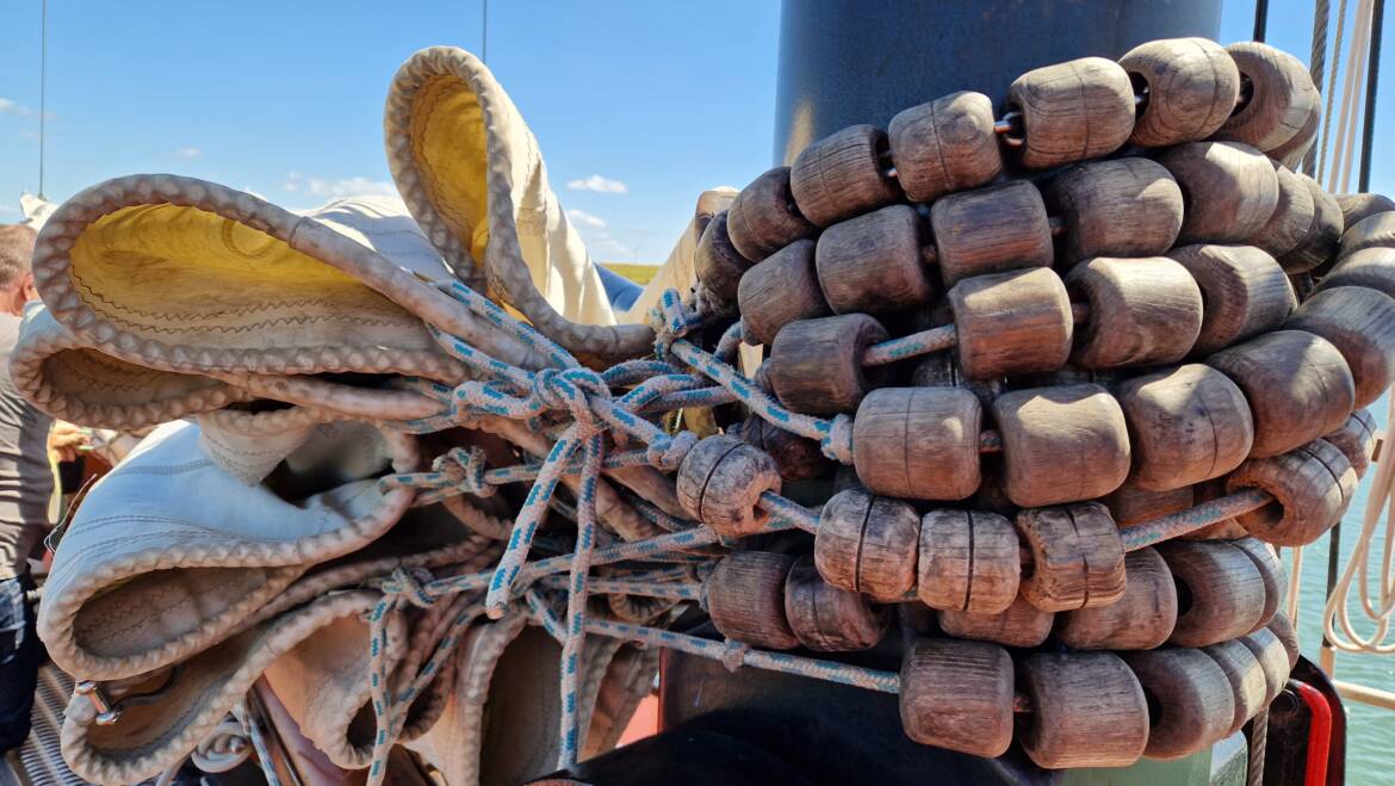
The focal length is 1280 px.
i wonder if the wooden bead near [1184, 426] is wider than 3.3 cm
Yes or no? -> Yes.
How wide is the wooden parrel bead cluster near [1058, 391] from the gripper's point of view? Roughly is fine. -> 35 cm.
